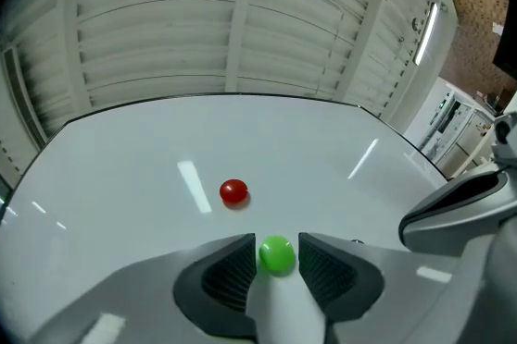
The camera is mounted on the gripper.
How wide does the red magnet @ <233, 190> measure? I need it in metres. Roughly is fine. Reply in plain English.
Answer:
Measured across, the red magnet @ <233, 190> comes to 0.03 m.
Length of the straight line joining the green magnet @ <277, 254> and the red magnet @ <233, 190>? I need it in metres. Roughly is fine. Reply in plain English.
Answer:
Taking depth into account, the green magnet @ <277, 254> and the red magnet @ <233, 190> are 0.07 m apart.
